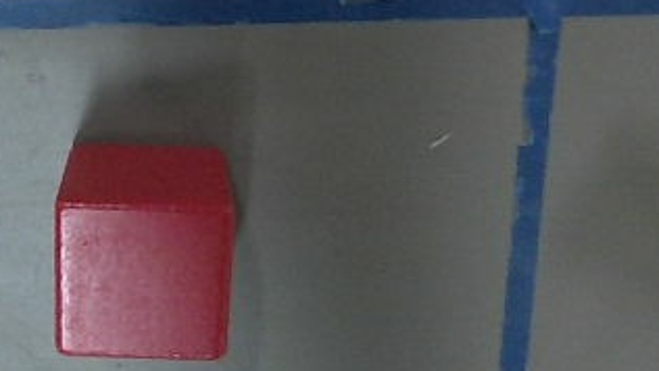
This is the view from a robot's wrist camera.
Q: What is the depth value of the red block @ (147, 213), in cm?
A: 26.0
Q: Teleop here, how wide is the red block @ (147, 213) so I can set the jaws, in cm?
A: 4.8
